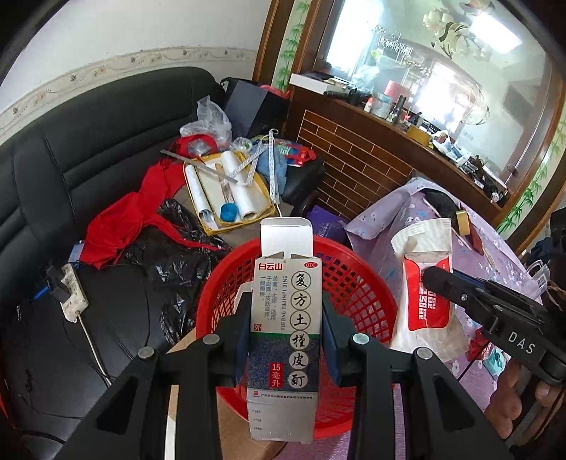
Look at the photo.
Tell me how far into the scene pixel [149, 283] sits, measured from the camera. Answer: That's 0.51 m.
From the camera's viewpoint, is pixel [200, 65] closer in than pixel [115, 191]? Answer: nope
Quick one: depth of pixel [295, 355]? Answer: Its depth is about 0.09 m.
